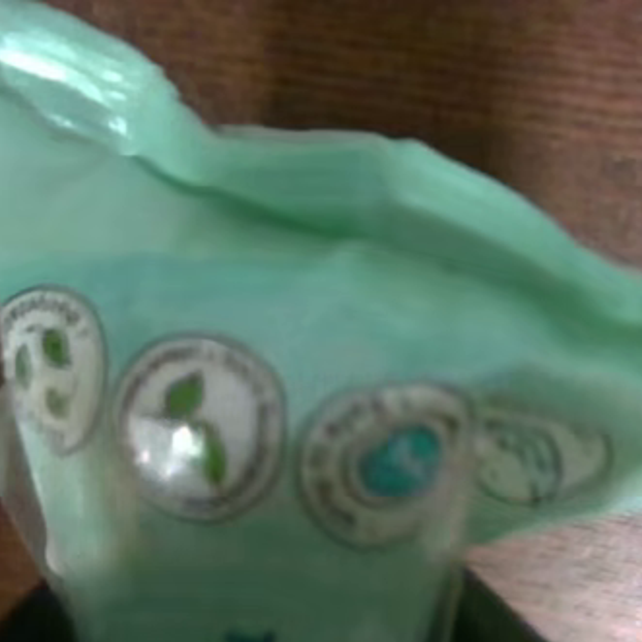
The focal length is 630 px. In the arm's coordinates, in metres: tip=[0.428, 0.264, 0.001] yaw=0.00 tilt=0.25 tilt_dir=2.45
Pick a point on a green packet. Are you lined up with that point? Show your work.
Green packet: at (344, 379)
Where the gripper would land: (267, 545)
Offset right in the picture ≈ 0.013 m
Offset up in the picture ≈ 0.040 m
Picture right, in the arm's axes = (cos(yaw), sin(yaw)) = (cos(0.00), sin(0.00)) = (1.000, 0.000)
Picture up, in the arm's axes = (-sin(yaw), cos(yaw)) = (0.000, 1.000)
Move = offset right × picture right + offset up × picture up = 0.013 × (1.000, 0.000) + 0.040 × (0.000, 1.000) = (0.013, 0.040) m
New position = tip + move = (0.428, 0.264) + (0.013, 0.040) = (0.441, 0.304) m
Distance to move = √(0.013² + 0.040²) = 0.042 m
Lined up (within 0.02 m)? 0.042 ≥ 0.02, so no
